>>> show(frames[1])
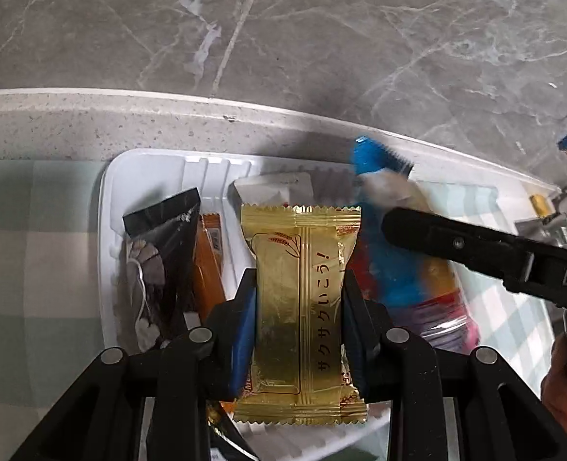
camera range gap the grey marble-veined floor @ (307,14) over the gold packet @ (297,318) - 2.9 centimetres
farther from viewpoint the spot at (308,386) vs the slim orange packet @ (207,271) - the slim orange packet @ (207,271)
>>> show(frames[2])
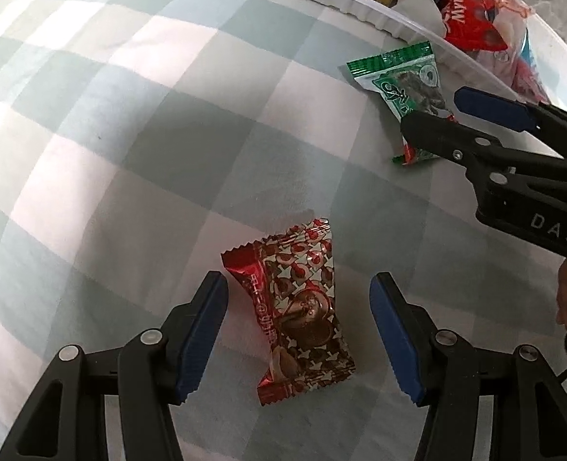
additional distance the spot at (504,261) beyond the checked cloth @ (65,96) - 2.8 centimetres
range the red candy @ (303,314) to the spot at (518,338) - 17.1 centimetres
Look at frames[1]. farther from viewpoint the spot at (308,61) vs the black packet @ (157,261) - the spot at (308,61)
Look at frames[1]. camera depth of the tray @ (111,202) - 14.6 centimetres
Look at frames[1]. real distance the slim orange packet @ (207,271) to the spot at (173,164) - 7.2 centimetres
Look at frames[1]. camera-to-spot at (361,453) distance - 16.3 centimetres
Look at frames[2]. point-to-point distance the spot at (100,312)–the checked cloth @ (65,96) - 13.3 centimetres
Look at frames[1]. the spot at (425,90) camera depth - 20.4 centimetres
